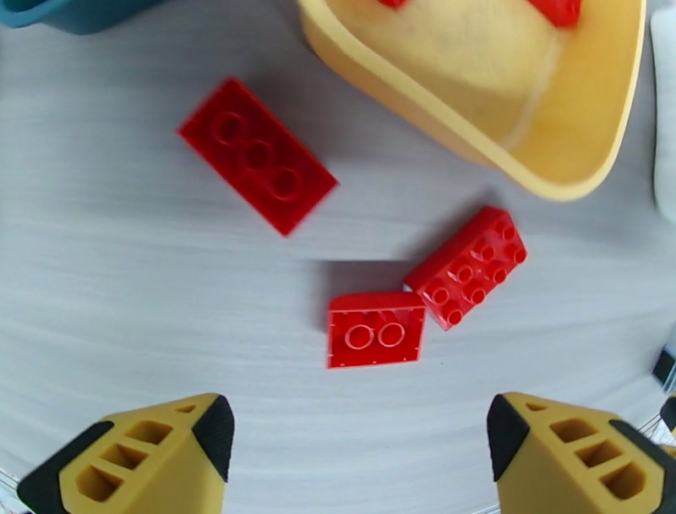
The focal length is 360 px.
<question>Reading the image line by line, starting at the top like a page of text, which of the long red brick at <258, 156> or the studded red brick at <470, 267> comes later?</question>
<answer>the studded red brick</answer>
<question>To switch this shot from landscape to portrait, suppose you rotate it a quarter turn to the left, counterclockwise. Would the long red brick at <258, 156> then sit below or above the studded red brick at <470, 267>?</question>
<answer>below</answer>
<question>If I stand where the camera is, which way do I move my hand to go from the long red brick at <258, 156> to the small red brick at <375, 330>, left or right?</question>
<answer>right</answer>
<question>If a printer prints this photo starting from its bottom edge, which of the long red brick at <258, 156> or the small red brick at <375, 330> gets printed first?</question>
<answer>the small red brick</answer>
